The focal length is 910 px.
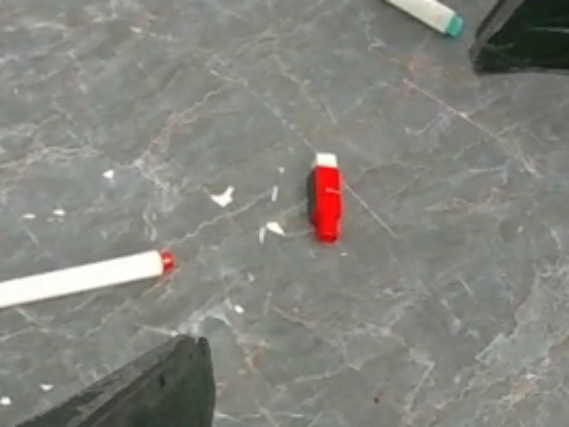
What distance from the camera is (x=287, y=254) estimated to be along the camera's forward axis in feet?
1.290

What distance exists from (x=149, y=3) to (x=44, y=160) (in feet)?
0.326

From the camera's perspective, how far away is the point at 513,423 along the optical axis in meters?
0.377

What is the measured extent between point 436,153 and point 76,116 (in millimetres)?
163

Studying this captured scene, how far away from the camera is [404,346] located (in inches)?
15.11

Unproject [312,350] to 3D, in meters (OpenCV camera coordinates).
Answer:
(0.013, 0.056, 0.373)

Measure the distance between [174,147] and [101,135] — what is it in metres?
0.029

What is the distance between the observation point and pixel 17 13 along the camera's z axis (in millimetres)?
419

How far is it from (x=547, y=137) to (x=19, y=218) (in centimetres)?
26.0

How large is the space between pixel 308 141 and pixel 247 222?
55mm

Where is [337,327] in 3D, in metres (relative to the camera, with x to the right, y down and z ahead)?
(0.023, 0.048, 0.381)

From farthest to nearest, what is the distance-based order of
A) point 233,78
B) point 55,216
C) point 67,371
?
point 233,78, point 55,216, point 67,371

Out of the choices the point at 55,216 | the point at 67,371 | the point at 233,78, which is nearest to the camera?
the point at 67,371

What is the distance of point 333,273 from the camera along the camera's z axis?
394mm

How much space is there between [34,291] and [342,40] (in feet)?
0.652

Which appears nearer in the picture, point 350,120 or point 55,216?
point 55,216

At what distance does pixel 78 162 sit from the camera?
1.281ft

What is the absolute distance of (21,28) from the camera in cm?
41.7

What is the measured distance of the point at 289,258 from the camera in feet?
1.284

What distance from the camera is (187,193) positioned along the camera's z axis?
1.296ft

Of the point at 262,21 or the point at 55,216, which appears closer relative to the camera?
the point at 55,216

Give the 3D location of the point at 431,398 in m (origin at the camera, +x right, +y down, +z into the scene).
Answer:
(0.062, 0.078, 0.374)
